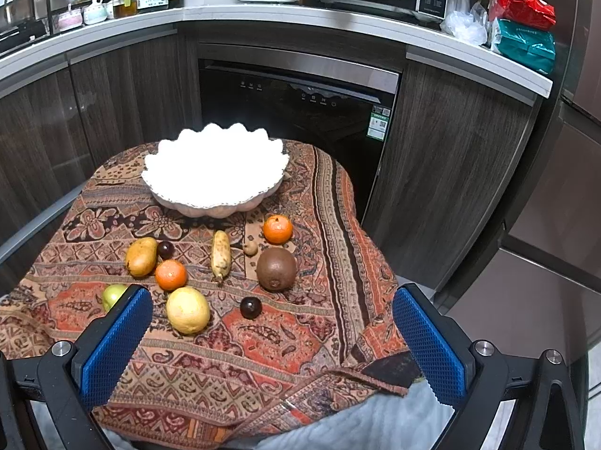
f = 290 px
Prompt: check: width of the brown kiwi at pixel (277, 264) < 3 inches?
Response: yep

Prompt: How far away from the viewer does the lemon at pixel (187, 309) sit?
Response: 32.1 centimetres

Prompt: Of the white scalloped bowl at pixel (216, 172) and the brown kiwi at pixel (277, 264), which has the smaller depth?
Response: the brown kiwi

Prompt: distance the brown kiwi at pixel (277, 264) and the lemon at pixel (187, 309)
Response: 13.2 centimetres

